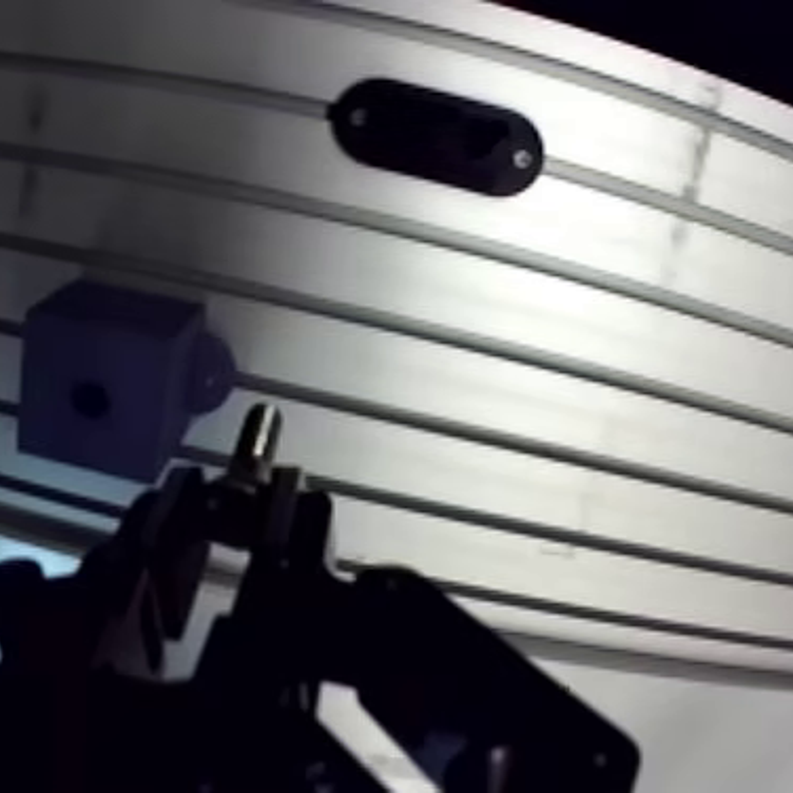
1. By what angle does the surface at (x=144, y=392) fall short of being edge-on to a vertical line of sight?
Approx. 89°
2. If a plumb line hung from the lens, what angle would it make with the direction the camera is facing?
Approx. 20°
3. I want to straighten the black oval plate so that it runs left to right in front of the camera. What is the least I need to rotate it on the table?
Approx. 13°
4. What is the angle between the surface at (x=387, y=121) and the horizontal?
Approx. 5°
